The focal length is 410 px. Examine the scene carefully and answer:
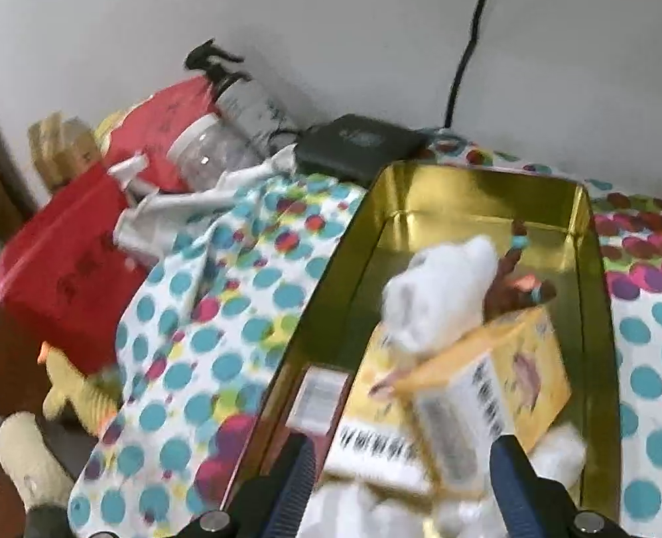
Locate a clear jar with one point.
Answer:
[209,147]

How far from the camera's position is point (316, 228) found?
351mm

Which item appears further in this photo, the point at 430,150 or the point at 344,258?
the point at 430,150

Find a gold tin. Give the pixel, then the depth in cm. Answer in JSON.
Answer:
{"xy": [601, 286], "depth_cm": 18.3}

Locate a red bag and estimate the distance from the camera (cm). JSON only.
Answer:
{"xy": [64, 273], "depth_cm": 33.0}

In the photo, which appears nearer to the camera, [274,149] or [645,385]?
[645,385]

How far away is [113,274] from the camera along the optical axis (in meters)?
0.372

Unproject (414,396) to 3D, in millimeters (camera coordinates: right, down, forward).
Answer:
(30, 47, 142)

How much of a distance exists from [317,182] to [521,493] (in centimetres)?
35.3

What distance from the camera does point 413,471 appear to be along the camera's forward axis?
6.02 inches

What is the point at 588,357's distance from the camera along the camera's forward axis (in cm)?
19.3

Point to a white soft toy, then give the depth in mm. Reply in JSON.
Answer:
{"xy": [442, 286], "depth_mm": 173}

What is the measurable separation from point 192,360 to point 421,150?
0.302 meters

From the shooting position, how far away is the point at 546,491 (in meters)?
0.073

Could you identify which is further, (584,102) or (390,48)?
(390,48)

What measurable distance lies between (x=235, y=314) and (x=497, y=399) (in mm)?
210

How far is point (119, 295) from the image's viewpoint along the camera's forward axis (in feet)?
1.234

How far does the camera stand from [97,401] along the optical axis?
1.310 feet

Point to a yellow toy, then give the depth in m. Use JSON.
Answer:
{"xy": [70, 393], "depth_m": 0.417}

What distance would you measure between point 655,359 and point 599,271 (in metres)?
0.078

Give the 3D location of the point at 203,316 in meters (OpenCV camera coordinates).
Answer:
(-0.100, 0.034, 0.307)

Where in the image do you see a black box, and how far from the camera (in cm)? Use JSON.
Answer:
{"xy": [362, 140], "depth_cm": 40.7}

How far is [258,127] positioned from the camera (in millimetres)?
458
